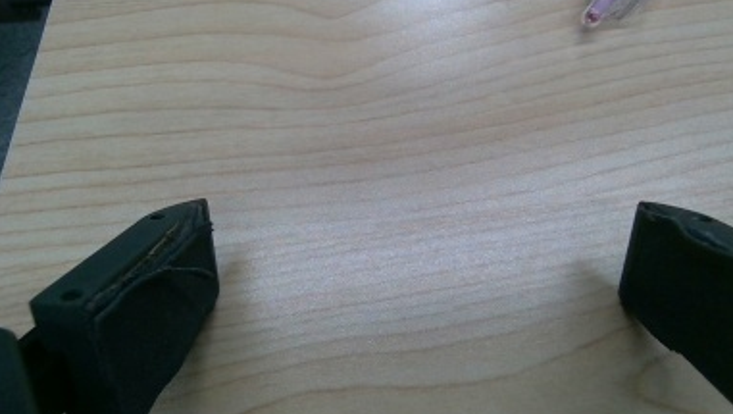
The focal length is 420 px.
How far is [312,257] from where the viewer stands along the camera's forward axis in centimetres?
10.0

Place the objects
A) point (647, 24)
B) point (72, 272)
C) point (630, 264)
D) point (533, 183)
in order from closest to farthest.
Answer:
1. point (72, 272)
2. point (630, 264)
3. point (533, 183)
4. point (647, 24)

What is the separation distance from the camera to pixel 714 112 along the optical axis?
0.373 feet

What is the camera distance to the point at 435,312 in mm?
94

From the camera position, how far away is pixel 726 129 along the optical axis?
11.1 centimetres

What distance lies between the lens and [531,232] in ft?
0.331

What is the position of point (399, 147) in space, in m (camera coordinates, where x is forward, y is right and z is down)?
(0.112, 0.009, -0.016)

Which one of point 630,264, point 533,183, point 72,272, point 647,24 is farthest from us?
point 647,24

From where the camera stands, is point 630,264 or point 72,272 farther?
point 630,264

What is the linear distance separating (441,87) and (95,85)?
0.334ft

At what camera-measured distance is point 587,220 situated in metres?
0.102

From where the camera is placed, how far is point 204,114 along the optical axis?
11.9 cm

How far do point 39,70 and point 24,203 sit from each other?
0.150ft

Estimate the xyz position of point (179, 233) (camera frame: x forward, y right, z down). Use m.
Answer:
(0.074, -0.033, 0.005)

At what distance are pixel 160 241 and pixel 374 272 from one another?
0.153ft

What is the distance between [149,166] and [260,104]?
0.034m

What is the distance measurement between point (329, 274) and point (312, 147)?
3.5cm

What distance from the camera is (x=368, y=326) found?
9.3 cm

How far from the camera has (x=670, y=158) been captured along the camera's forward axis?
108 mm

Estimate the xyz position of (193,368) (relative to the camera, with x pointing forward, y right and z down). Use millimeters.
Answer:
(91, -38, 35)

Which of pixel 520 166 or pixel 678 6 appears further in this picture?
pixel 678 6

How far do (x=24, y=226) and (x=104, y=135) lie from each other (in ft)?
0.099

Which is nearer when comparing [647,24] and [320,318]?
[320,318]
